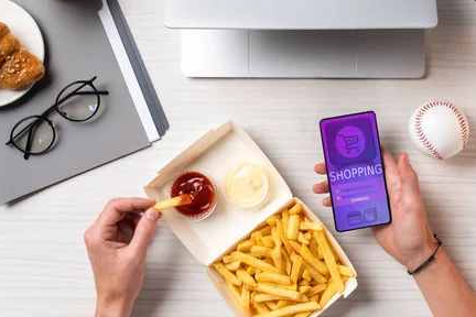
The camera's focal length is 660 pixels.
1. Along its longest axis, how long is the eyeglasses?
137 mm
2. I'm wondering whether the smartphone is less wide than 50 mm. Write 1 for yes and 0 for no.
0
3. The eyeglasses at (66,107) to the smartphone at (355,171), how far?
380 mm
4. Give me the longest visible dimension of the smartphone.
140 mm
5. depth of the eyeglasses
858 mm
